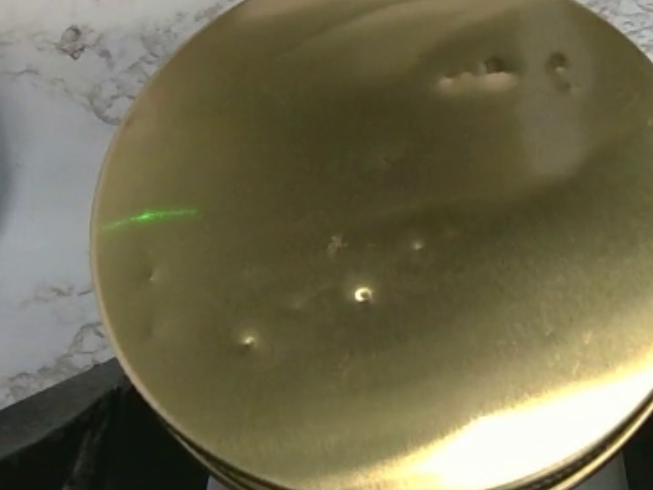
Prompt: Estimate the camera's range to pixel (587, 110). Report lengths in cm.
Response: The distance between the lens and pixel (587, 110) is 8.8 cm.

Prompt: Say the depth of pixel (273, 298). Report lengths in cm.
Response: Pixel (273, 298) has a depth from the camera of 8.4 cm.

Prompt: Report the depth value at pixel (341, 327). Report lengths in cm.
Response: From where the picture was taken, pixel (341, 327) is about 8.1 cm away.

